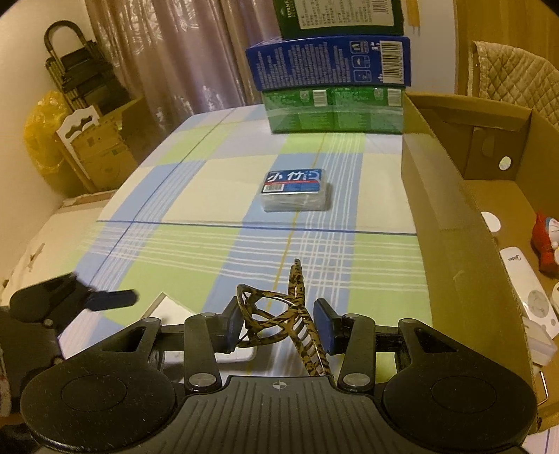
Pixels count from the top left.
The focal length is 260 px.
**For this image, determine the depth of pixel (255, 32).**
Roughly 1122 mm.

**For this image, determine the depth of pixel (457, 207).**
Roughly 142 mm.

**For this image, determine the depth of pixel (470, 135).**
Roughly 265 mm.

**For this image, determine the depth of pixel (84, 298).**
Roughly 175 mm.

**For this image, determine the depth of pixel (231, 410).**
Roughly 45 mm.

